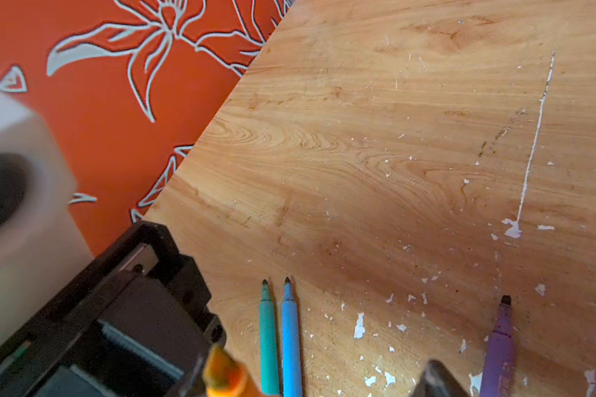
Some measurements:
### If a scanner swept across the photo starting from its right edge, which would it reach first, the green pen near (268,347) or the purple pen near (499,364)?
The purple pen.

### Nudging the purple pen near (499,364) so it sits further from the image's vertical centre line means moving it which way, right or left?
Right.

### At a constant speed, which of the green pen near (268,347) or the purple pen near (499,364) would the camera reach sooner if heading straight for it?
The purple pen.

